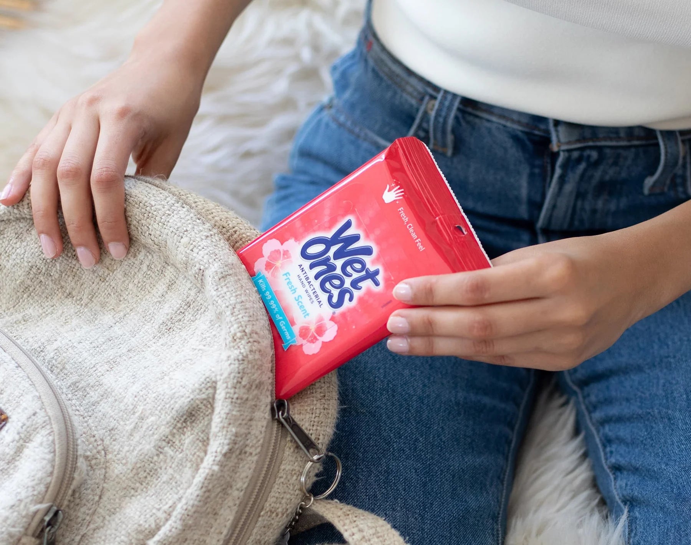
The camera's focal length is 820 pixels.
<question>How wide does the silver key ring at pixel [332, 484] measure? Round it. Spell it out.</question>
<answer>One inch</answer>
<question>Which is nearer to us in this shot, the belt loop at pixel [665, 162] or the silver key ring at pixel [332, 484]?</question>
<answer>The silver key ring</answer>
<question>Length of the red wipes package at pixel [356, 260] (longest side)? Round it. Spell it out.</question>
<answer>Five inches</answer>
